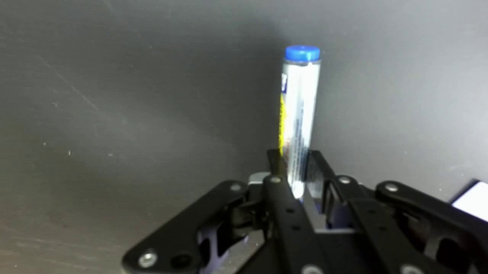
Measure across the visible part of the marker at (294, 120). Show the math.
Physical size ≈ 1.8 cm
Endpoints: (280, 119), (312, 123)
Size in pixels = √((312 − 280)² + (123 − 119)²) = 32 px
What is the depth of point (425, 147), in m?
0.191
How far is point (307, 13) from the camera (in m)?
0.156
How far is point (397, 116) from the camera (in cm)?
18.2
